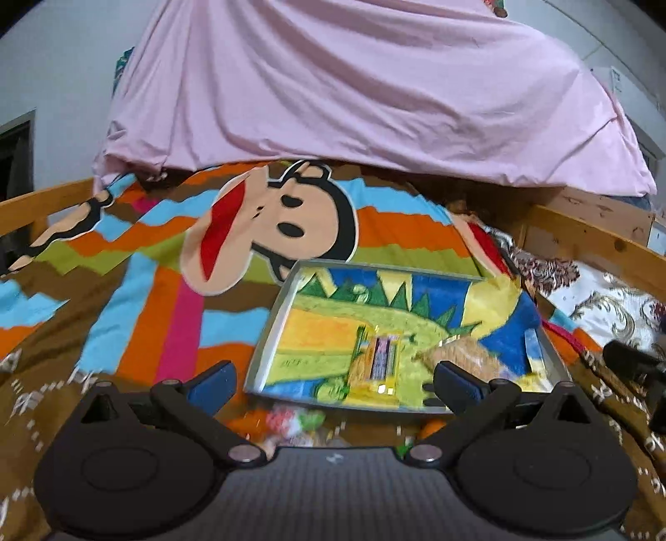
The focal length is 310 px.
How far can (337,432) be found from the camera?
0.876 ft

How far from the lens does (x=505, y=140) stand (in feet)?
1.89

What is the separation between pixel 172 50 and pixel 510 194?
105.4 cm

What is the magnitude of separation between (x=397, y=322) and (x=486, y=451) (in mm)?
358

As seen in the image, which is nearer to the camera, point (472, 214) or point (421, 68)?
point (421, 68)

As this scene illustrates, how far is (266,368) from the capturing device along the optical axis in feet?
1.07

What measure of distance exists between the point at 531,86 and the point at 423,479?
32.58 inches

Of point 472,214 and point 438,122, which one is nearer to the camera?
point 438,122

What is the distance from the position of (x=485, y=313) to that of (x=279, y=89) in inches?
26.89

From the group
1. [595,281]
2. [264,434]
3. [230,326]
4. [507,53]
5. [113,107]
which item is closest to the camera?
[264,434]

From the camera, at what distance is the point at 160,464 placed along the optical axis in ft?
0.16

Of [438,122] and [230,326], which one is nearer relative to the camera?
[230,326]

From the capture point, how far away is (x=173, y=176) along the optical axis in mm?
671

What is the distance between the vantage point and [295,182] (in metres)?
0.58

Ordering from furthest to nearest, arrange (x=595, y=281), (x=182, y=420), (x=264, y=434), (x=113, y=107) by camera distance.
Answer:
(x=113, y=107), (x=595, y=281), (x=264, y=434), (x=182, y=420)

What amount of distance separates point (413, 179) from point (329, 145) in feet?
0.70

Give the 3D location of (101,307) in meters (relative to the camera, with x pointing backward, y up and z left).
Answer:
(-0.270, -0.020, 0.261)

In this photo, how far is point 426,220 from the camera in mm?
572

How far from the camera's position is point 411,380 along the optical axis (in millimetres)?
325

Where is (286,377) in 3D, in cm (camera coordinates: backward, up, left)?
(-32.1, -9.5, 5.4)

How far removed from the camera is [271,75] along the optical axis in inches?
25.18

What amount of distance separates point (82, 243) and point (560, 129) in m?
1.05

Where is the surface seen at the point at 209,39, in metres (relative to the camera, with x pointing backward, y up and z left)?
(-0.613, 0.719, 0.366)
